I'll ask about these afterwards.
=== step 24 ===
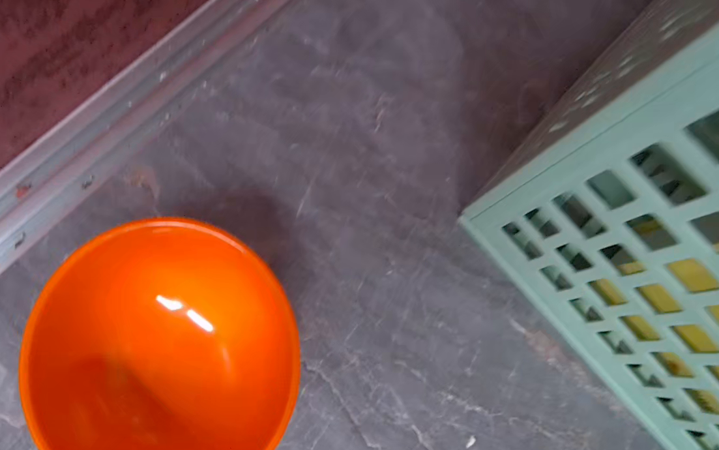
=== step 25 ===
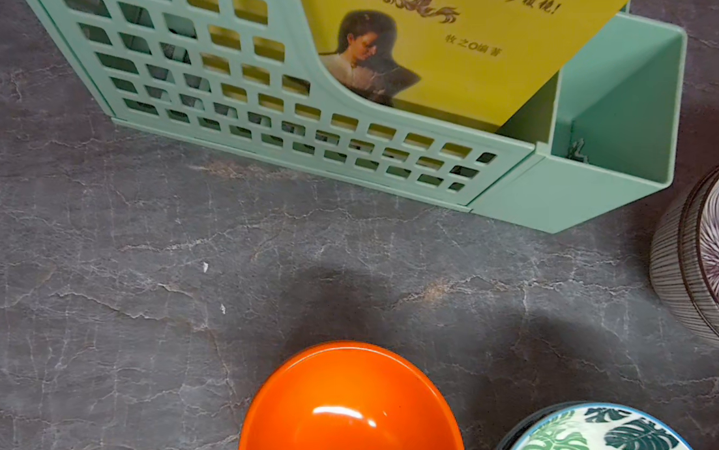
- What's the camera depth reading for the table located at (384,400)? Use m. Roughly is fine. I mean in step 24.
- About 0.23 m.
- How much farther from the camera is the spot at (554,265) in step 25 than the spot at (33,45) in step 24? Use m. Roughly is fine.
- 0.10 m.
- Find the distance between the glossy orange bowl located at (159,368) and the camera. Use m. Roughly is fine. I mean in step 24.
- About 0.20 m.
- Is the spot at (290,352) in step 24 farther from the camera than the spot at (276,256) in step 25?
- No.
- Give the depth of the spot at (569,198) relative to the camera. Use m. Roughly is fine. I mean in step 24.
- About 0.20 m.
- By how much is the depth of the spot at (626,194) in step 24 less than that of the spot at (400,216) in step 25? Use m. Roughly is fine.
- 0.14 m.
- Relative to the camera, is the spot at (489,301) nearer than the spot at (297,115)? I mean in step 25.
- No.
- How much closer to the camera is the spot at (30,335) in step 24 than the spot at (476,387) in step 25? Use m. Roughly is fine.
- 0.14 m.
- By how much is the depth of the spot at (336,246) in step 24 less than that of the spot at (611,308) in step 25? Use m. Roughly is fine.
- 0.08 m.
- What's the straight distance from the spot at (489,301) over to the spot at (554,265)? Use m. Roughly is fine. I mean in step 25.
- About 0.05 m.
